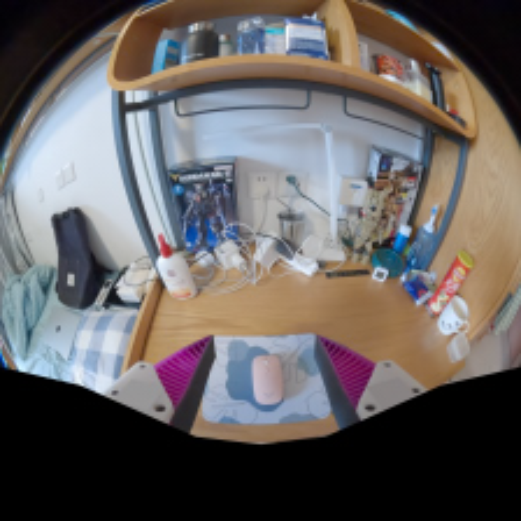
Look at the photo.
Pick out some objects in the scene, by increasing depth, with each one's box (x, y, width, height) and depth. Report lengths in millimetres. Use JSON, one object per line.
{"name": "blue mouse pad", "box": [202, 335, 128, 88], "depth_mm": 349}
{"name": "pink computer mouse", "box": [251, 354, 33, 51], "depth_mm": 355}
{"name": "white bottle with red nozzle", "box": [156, 235, 42, 65], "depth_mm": 468}
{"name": "blue robot model box", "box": [170, 158, 67, 96], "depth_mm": 540}
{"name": "clear blue bottle", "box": [405, 205, 35, 69], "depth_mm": 554}
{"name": "silver metal cup", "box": [277, 212, 28, 39], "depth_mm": 607}
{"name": "white desk lamp", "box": [202, 123, 142, 137], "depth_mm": 660}
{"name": "white power strip", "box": [93, 279, 23, 33], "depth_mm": 670}

